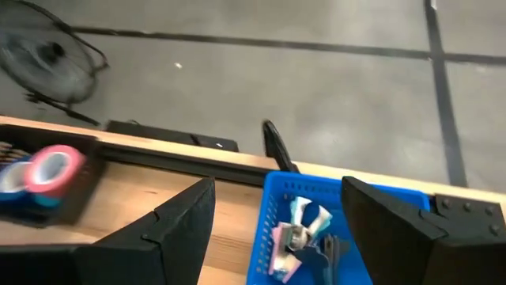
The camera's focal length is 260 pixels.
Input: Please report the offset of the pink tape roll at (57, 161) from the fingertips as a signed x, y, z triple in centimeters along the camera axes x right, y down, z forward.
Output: (-25.3, 0.5, 19.7)
